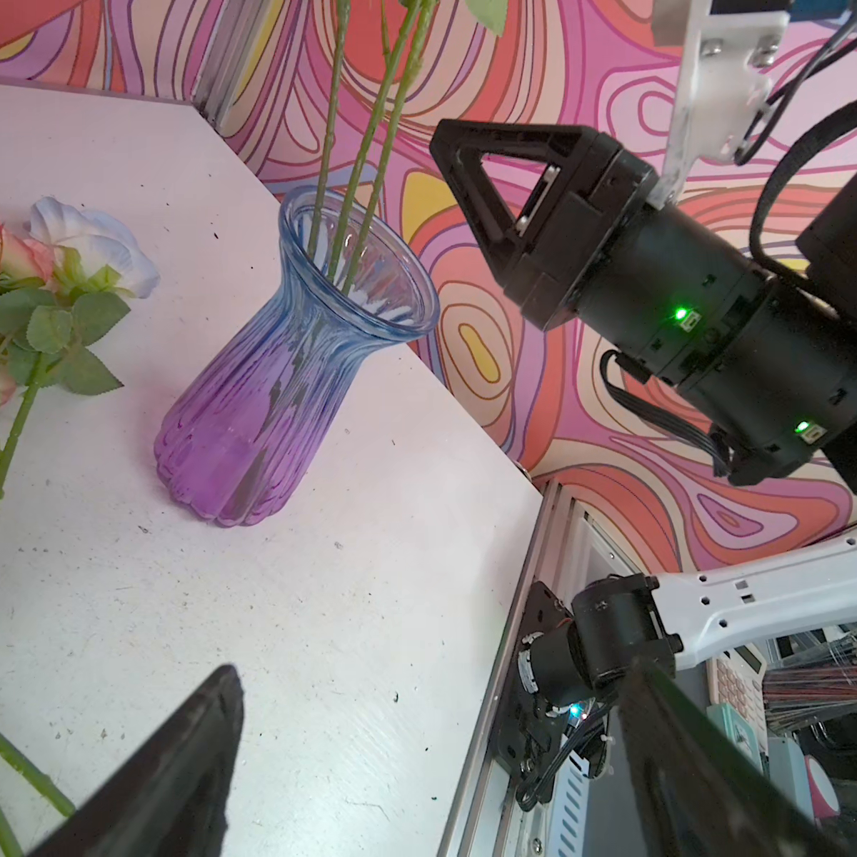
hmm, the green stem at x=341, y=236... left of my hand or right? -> left
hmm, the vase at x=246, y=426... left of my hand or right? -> left
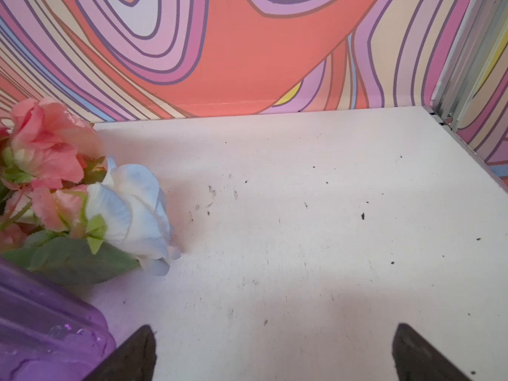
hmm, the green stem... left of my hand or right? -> left
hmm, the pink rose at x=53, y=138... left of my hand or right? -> left
